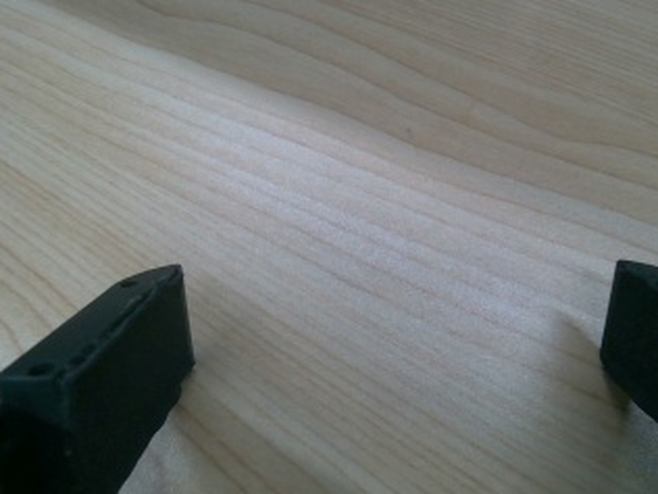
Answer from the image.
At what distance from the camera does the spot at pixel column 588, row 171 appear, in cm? 11.8 cm
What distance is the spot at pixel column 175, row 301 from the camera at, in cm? 8.1 cm
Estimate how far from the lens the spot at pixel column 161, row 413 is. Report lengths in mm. 77 mm
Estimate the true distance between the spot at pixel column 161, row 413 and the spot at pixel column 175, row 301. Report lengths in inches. 0.7 in
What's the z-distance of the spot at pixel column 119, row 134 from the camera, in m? 0.133 m
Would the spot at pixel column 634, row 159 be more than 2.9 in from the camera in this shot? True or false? true
